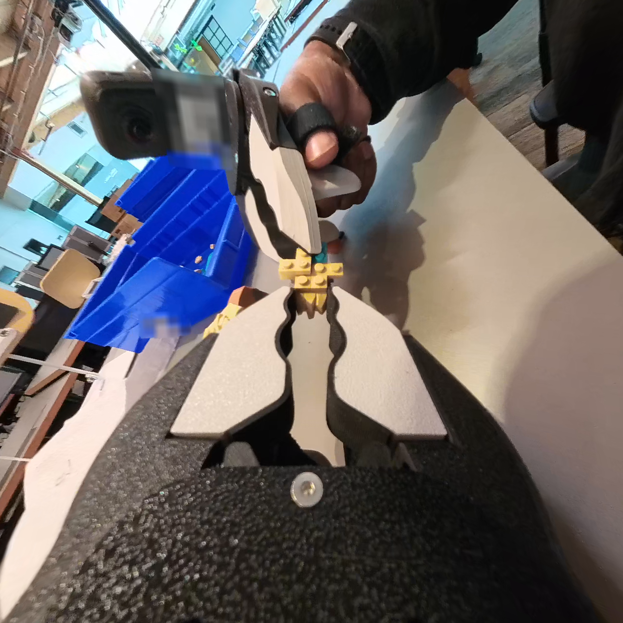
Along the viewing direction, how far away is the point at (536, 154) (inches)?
40.9 in
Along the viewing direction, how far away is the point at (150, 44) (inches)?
186.9 in
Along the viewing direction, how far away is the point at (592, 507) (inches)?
3.6 in
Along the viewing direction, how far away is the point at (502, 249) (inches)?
6.1 in
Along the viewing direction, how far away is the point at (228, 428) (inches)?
2.5 in
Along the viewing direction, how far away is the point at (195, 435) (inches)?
2.4 in
